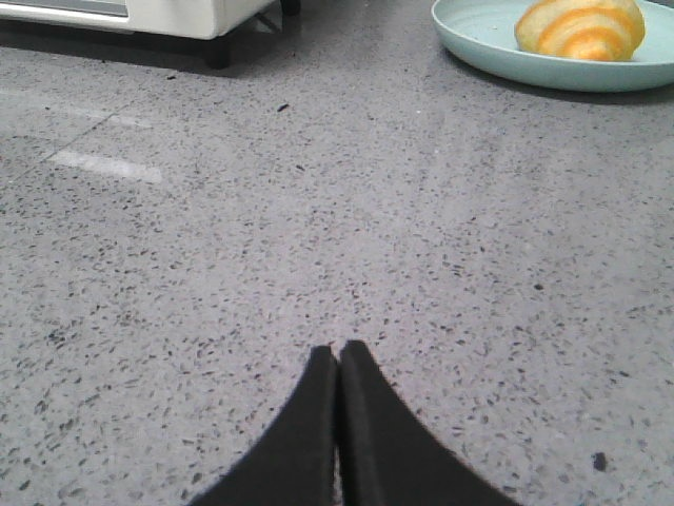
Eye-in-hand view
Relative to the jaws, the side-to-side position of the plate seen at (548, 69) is 130 millimeters right.
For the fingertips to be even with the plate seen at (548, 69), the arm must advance 237 millimeters.
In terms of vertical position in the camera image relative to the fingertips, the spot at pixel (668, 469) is further down.
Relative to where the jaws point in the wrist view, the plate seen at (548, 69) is 58 millimeters up.
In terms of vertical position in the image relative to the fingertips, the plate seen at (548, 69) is further up.
